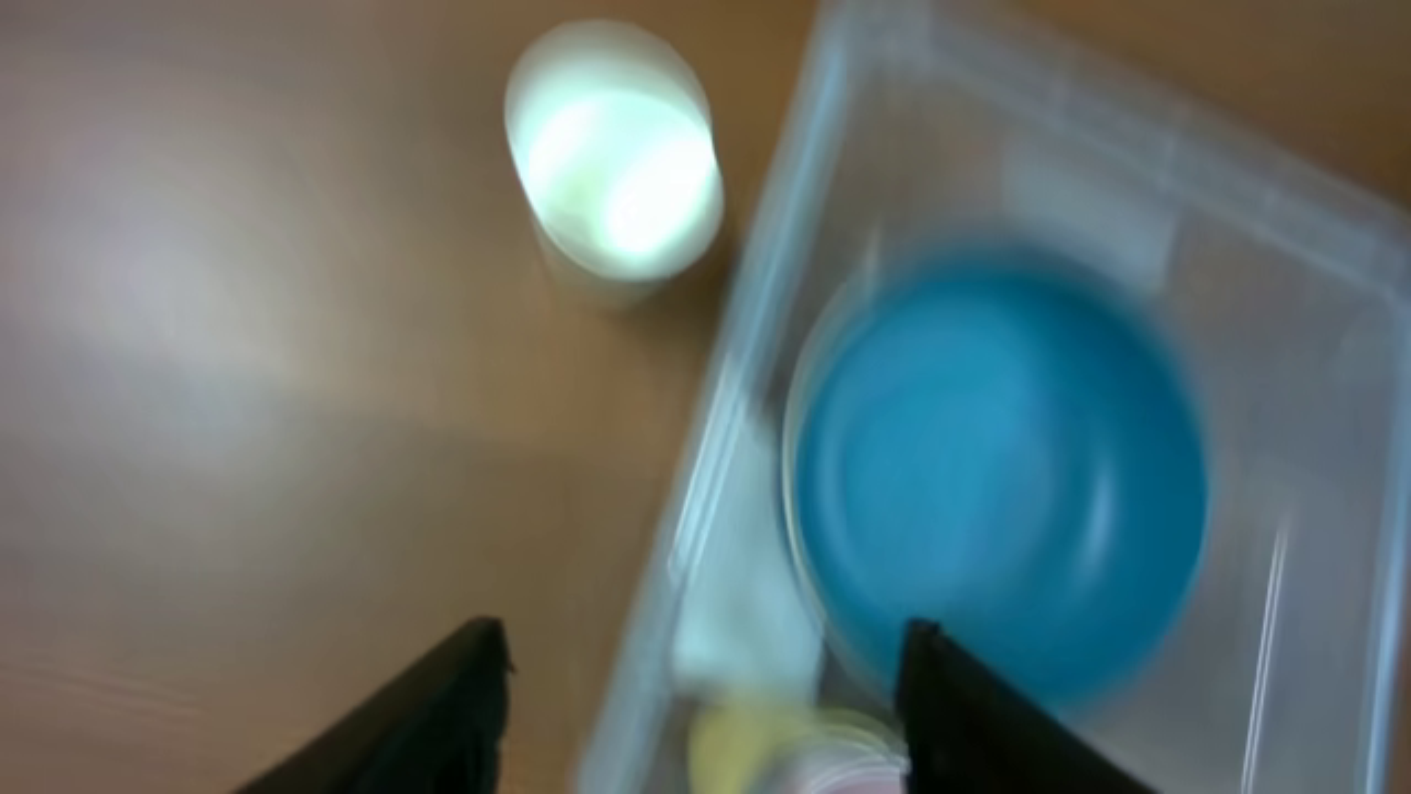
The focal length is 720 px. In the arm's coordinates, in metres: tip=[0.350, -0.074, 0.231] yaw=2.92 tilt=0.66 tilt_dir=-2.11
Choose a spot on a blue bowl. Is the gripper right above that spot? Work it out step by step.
Blue bowl: at (997, 462)
Spot straight below the gripper: (578, 557)
Gap right in the image ~ 0.202 m
Gap up in the image ~ 0.048 m
Image right, in the arm's axes = (cos(yaw), sin(yaw)) = (cos(2.92), sin(2.92)) = (-0.976, 0.220)
Image up, in the arm's axes = (-sin(yaw), cos(yaw)) = (-0.220, -0.976)
Move = gap right * image right + gap up * image up = 0.202 * (-0.976, 0.220) + 0.048 * (-0.220, -0.976) = (-0.208, -0.002) m
Goal = tip + move = (0.350, -0.074) + (-0.208, -0.002) = (0.142, -0.076) m
Length of the move = sqrt((-0.208)**2 + (-0.002)**2) = 0.208 m
Lined up (within 0.02 m)? 0.208 >= 0.02, so no
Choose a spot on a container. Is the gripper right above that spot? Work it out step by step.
Container: at (966, 124)
Spot straight below the gripper: (578, 557)
Gap right in the image ~ 0.206 m
Gap up in the image ~ 0.240 m
Image right, in the arm's axes = (cos(yaw), sin(yaw)) = (cos(2.92), sin(2.92)) = (-0.976, 0.220)
Image up, in the arm's axes = (-sin(yaw), cos(yaw)) = (-0.220, -0.976)
Move = gap right * image right + gap up * image up = 0.206 * (-0.976, 0.220) + 0.240 * (-0.220, -0.976) = (-0.254, -0.189) m
Goal = tip + move = (0.350, -0.074) + (-0.254, -0.189) = (0.096, -0.263) m
Length of the move = sqrt((-0.254)**2 + (-0.189)**2) = 0.317 m
Lined up (within 0.02 m)? 0.317 >= 0.02, so no
